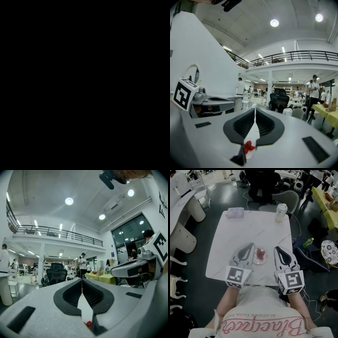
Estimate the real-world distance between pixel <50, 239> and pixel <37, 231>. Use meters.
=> 1.6 m.
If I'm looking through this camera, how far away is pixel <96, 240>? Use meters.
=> 5.3 m.
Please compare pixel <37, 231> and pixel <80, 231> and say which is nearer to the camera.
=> Pixel <37, 231>.
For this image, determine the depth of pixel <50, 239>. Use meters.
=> 2.6 m.
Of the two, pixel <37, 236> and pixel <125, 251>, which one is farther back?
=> Pixel <125, 251>.
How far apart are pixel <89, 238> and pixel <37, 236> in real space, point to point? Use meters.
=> 4.1 m.
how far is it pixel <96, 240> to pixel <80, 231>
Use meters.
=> 2.0 m.
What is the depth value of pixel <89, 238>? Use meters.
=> 4.7 m.
